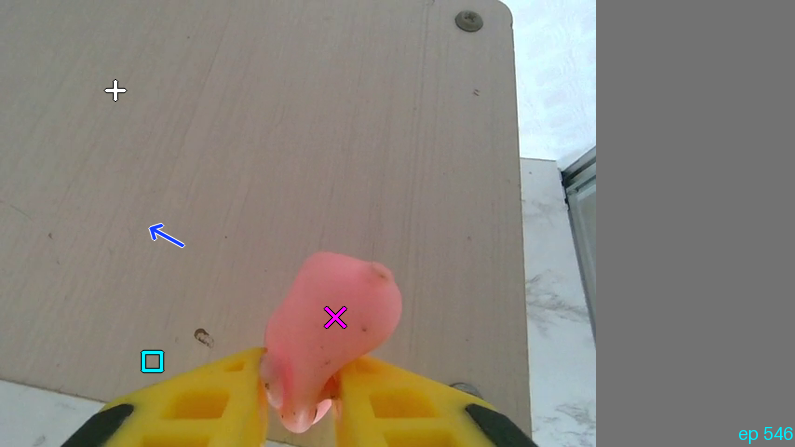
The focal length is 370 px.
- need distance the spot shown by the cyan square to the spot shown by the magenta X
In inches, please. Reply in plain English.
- roughly 2.3 in
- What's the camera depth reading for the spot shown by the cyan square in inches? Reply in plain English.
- I'd say 4.2 in.
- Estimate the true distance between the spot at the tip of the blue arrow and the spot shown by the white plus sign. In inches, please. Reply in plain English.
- Straight line: 2.5 in.
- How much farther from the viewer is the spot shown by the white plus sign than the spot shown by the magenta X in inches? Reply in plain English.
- 2.4 in more distance.
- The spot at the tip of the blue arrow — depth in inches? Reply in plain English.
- Somewhere near 4.8 in.
